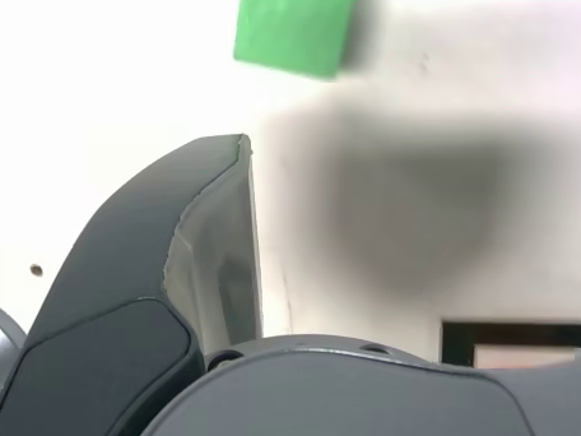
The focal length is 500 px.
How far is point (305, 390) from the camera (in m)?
0.06
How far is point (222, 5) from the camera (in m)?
0.22
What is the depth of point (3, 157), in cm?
27.2
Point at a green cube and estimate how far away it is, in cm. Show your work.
Pixel: (297, 13)
Edge pixels: (240, 5), (348, 24)
Apparent size = sqrt((348 - 240)^2 + (24 - 5)^2) = 110 px
Physical size ≈ 3.8 cm
Distance from the camera = focal length * physical size / apparent size = 500 * 3.8 / 110 = 17.3 cm
